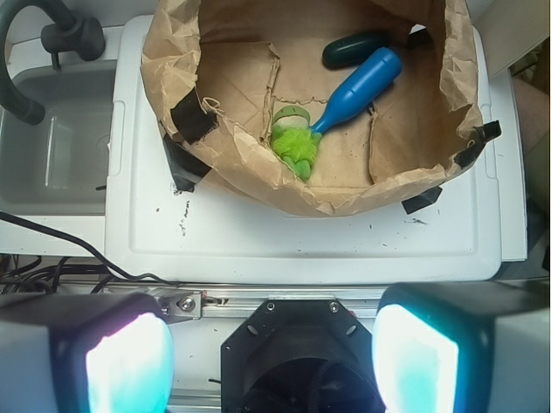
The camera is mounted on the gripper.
- distance from the spot at (498, 157) to the spot at (182, 358) (centimeters): 40
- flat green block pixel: No flat green block visible
- camera depth of the spot at (253, 160) (centimeters): 17
- the spot at (384, 272) to the bag at (257, 177) dist (centimeters): 19
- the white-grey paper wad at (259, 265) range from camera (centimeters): No white-grey paper wad visible
- the white lid at (301, 240) distance to camera (centimeters): 29
